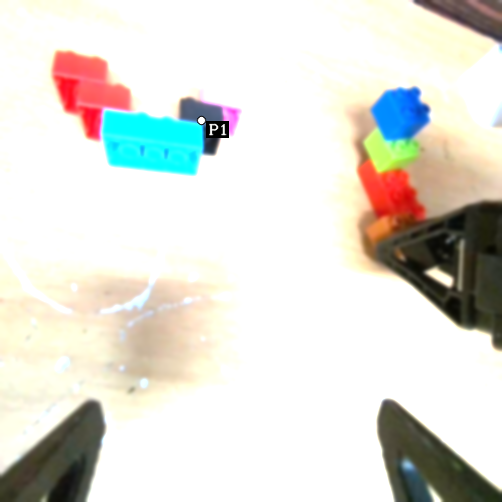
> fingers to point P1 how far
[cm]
Point P1 sits 17.3 cm from the gripper's fingertips.
